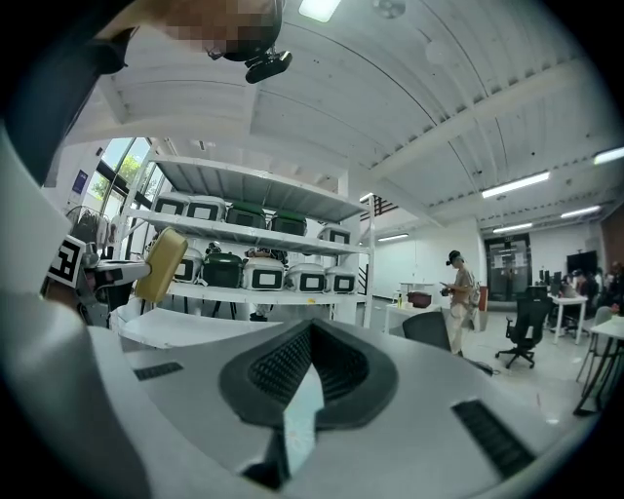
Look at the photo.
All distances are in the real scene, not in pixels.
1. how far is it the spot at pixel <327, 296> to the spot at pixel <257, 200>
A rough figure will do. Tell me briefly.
About 111 cm.
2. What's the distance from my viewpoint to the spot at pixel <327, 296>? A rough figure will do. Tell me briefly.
107 cm or so.
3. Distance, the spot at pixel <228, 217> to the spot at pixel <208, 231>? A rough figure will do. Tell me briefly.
I get 24 cm.
